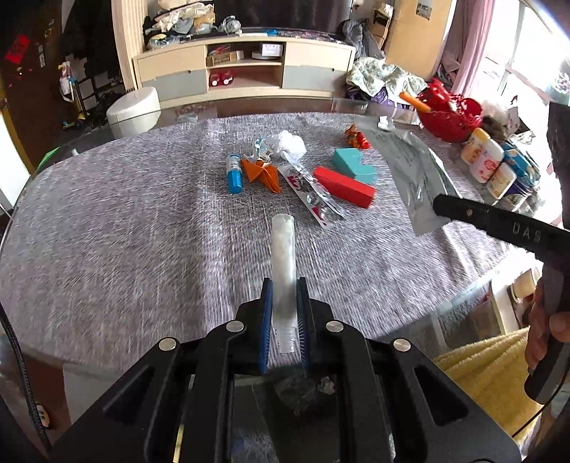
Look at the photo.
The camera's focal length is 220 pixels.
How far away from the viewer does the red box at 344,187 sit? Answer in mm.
252mm.
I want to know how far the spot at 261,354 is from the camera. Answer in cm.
6.5cm.
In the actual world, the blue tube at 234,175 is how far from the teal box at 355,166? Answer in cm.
15.7cm.
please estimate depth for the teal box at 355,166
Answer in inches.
10.9in.
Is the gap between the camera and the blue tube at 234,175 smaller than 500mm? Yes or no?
Yes.
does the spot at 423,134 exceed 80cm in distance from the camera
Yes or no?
No.
